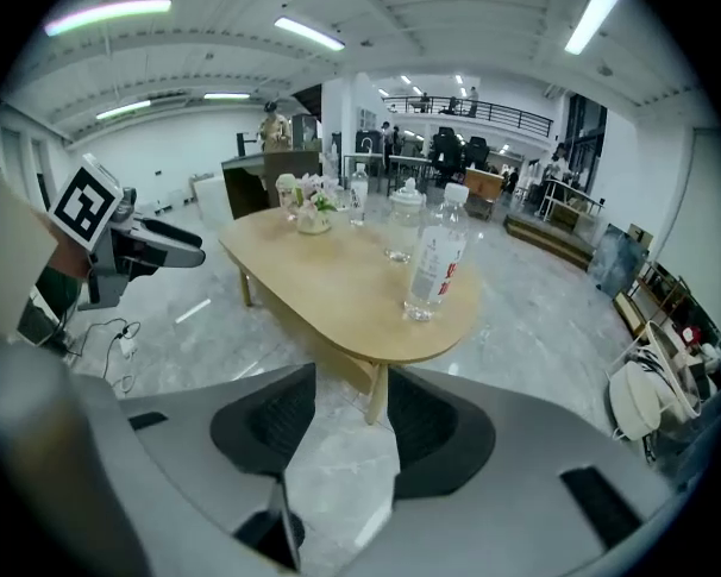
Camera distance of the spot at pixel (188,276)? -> That's 108.7 cm.
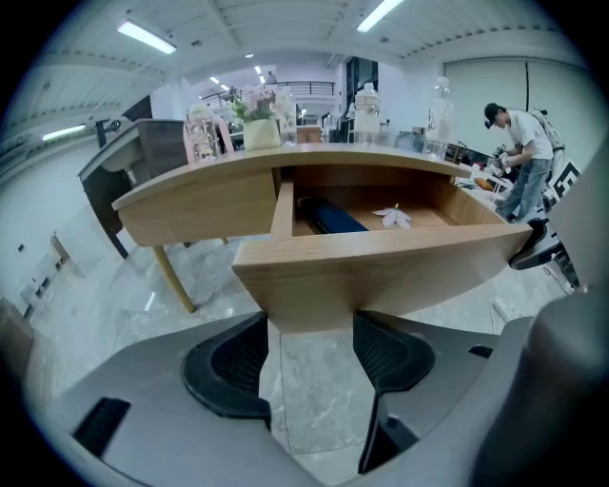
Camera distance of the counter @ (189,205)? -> That's 19.7 cm.
